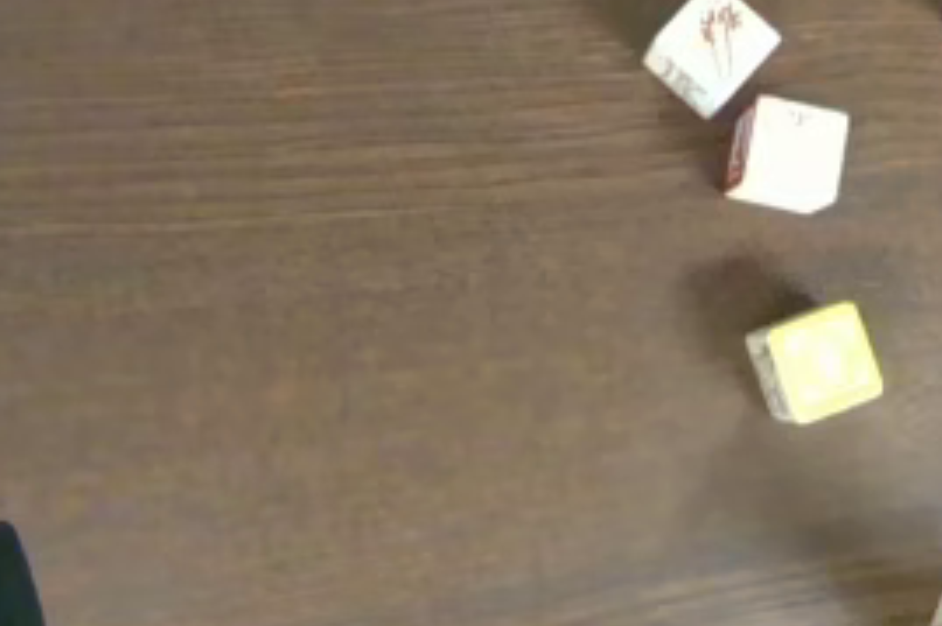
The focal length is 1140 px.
The breadth of the block at pixel <786, 169> is about 4 cm.
The distance of the yellow-faced cube at pixel <807, 351> from the block at pixel <786, 169> is about 6 cm.
The width across the yellow-faced cube works out to 4 cm.
